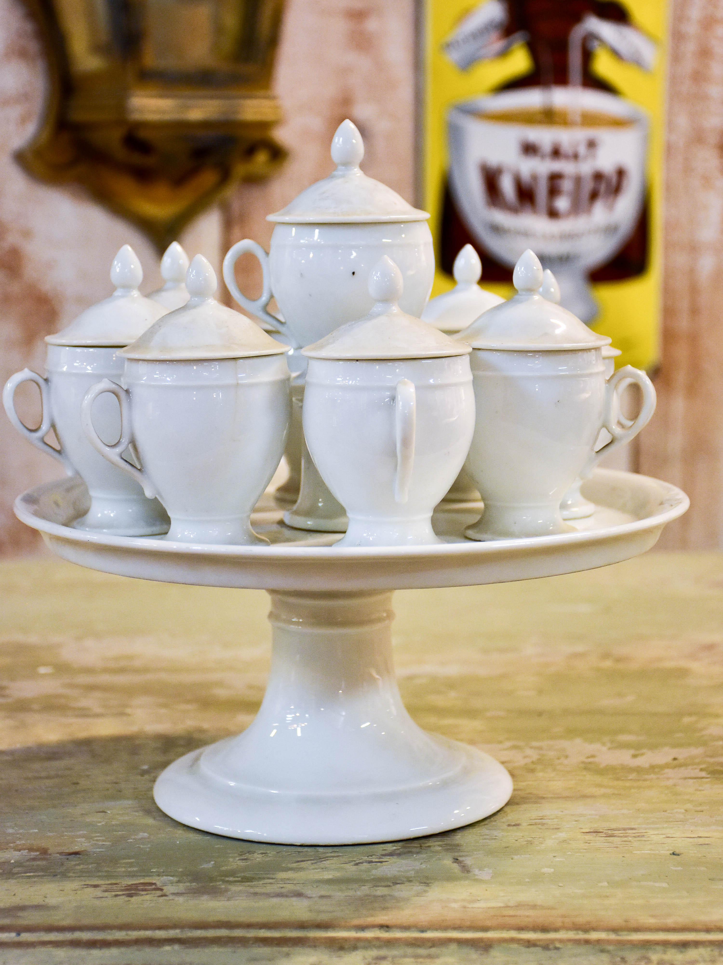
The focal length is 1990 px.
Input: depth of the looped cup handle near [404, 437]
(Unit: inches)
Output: The camera is 26.8 inches from the looped cup handle near [404, 437].
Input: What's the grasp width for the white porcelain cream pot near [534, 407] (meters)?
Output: That'd be about 0.065 meters.
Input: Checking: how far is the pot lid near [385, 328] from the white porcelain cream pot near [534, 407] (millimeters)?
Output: 64 millimeters
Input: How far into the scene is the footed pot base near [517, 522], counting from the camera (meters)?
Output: Maybe 0.735 meters.
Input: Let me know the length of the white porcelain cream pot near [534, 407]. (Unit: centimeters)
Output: I'd guess 10.3 centimeters.
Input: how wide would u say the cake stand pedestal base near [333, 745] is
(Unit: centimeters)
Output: 13.3 centimeters
